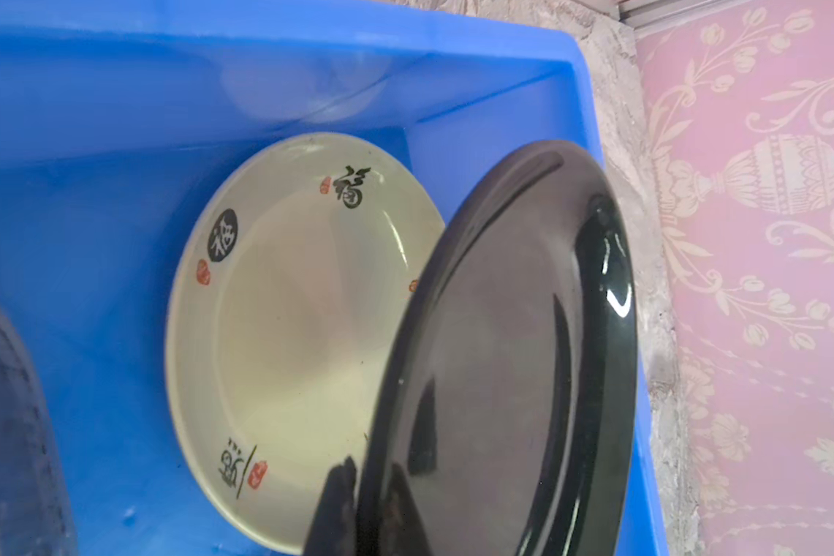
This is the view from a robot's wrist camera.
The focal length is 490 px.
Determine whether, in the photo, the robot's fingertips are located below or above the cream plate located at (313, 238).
Below.
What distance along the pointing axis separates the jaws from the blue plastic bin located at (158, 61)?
Approximately 3.5 centimeters.
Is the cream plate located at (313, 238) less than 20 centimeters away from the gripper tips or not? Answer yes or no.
Yes.
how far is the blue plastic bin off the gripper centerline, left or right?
3.9 centimeters left.
